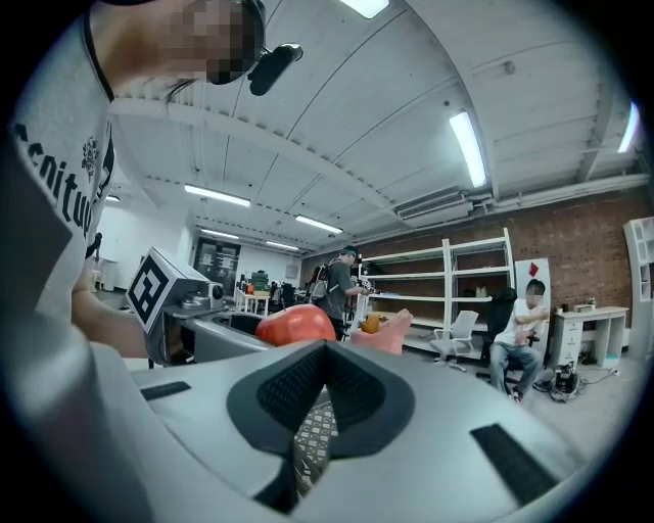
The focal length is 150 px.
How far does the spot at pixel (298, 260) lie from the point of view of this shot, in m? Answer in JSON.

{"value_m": 5.121}

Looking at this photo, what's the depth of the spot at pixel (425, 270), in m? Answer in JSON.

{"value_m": 2.660}

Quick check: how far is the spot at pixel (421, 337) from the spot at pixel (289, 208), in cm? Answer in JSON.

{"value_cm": 358.7}

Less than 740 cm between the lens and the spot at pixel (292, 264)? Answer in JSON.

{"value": true}

